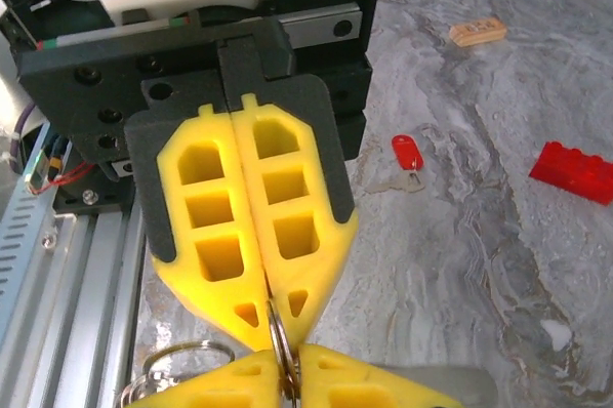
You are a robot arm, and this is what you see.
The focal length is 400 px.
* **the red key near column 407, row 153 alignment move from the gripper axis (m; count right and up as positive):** [+0.115, -0.037]
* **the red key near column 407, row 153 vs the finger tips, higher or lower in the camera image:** higher
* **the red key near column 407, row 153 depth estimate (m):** 0.380
